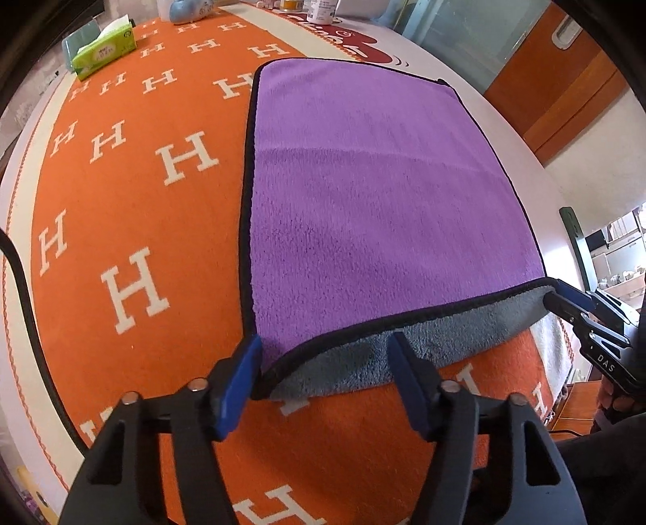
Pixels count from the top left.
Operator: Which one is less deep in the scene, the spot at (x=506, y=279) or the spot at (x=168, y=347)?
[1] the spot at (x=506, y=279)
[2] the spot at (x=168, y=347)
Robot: 2
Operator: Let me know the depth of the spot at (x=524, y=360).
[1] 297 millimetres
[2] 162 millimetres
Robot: 2
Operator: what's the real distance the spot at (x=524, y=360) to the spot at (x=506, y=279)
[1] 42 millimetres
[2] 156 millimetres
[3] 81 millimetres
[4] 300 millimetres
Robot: 3
